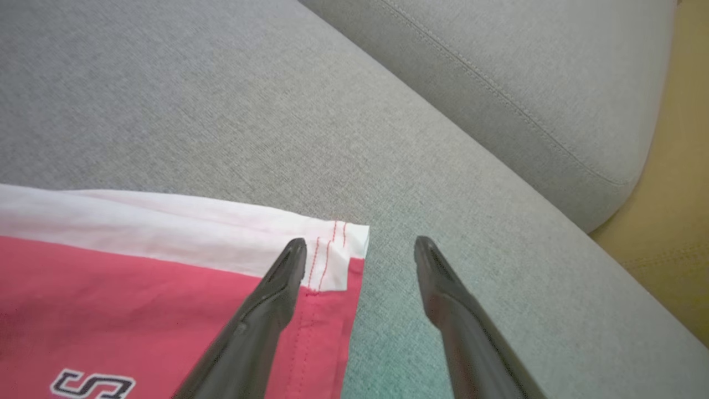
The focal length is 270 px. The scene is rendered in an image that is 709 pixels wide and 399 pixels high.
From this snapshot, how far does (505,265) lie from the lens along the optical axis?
186 mm

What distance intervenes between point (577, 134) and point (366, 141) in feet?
0.94

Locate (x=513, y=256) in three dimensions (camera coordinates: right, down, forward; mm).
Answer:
(111, 24, 192)

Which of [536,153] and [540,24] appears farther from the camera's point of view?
[540,24]

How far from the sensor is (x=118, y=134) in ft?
0.54

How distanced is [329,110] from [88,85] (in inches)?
6.57

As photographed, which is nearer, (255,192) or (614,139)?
(255,192)

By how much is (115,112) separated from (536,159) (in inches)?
15.70

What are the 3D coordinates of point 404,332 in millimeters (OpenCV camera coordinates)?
(26, 58, 143)

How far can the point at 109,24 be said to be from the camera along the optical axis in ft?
0.69

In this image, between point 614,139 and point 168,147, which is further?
point 614,139

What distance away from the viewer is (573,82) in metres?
0.36

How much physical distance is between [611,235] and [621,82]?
26.2cm

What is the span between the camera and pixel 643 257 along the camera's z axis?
0.32 meters

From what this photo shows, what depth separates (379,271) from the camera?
15.8 centimetres

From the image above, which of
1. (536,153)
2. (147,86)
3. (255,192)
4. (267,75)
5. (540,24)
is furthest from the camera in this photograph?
(540,24)

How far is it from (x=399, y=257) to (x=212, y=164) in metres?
0.13

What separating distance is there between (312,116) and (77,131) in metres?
0.15

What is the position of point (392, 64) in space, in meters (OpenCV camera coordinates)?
(0.049, -0.205, 0.353)

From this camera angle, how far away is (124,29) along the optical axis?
0.21 meters

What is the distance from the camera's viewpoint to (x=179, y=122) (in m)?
0.18

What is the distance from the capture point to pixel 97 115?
0.17m

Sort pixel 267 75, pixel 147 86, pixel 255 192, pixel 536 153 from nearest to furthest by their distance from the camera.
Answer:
pixel 255 192 → pixel 147 86 → pixel 267 75 → pixel 536 153
